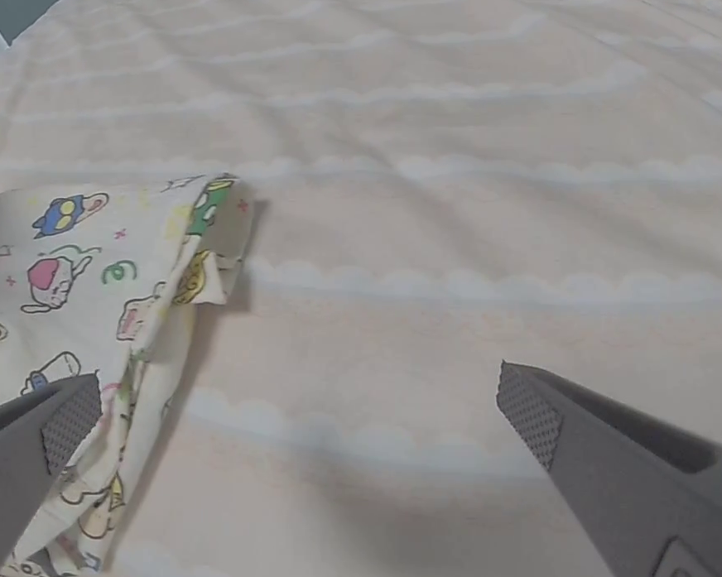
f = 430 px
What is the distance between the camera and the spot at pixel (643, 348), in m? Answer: 0.181 m
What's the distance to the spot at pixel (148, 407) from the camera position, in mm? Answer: 187 mm
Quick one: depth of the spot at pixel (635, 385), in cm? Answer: 17.6 cm
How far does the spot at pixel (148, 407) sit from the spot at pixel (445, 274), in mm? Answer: 155 mm
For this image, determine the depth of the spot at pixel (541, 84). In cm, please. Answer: 26.8 cm
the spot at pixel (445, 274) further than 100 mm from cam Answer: yes
